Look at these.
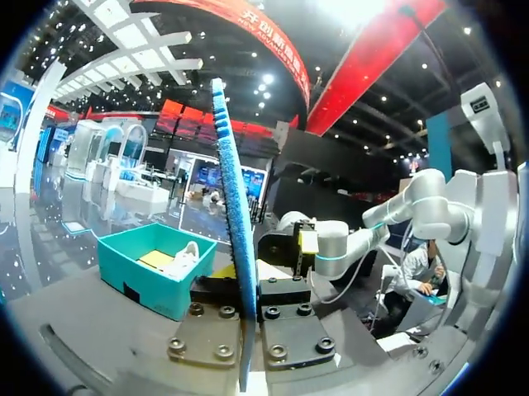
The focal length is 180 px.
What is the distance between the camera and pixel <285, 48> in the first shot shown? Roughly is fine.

3.0m

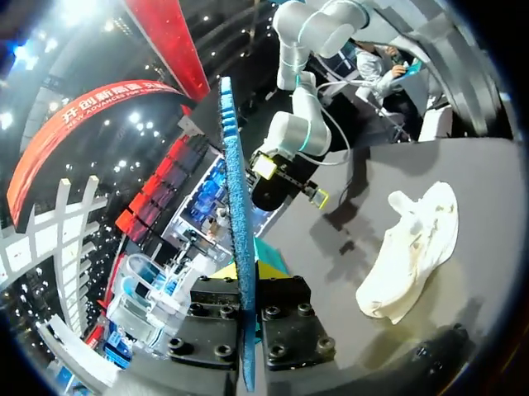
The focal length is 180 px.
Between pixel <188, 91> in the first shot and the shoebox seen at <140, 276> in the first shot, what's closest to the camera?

The shoebox seen at <140, 276> in the first shot

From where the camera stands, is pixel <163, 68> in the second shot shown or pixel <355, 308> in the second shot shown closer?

Pixel <355, 308> in the second shot shown

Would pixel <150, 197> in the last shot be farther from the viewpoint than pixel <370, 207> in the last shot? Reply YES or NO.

YES

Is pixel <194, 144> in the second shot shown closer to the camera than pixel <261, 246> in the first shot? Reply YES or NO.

NO

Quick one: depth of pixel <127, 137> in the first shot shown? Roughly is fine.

4.7m

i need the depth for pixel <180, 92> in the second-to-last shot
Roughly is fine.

5.8m

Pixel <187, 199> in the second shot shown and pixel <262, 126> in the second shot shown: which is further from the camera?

Pixel <187, 199> in the second shot shown

